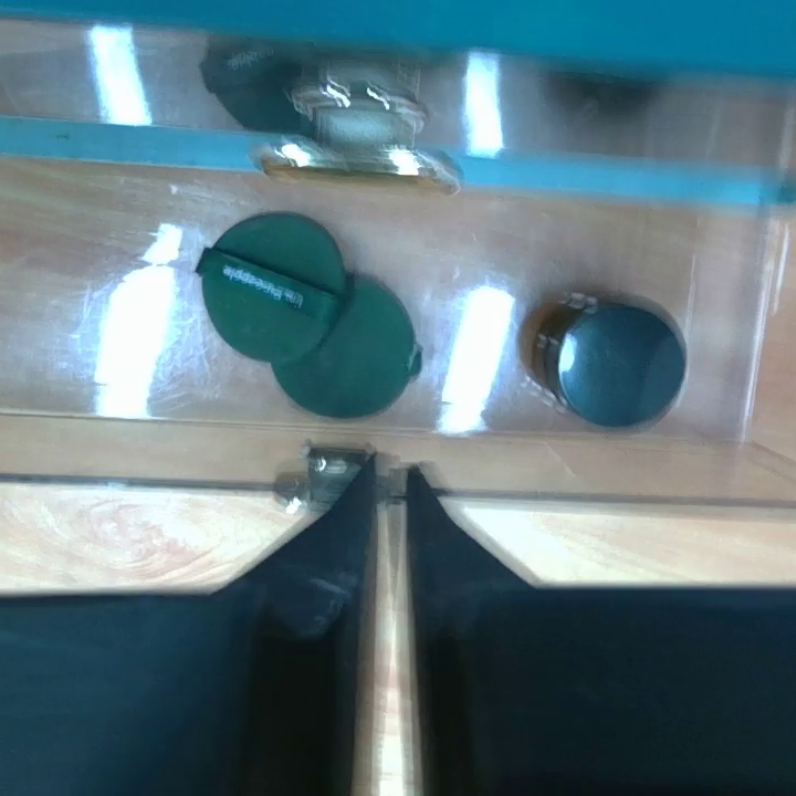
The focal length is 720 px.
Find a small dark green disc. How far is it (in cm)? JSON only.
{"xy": [347, 379], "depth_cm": 25.7}
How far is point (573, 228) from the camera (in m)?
0.269
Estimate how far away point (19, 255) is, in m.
0.256
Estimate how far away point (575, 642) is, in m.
0.033
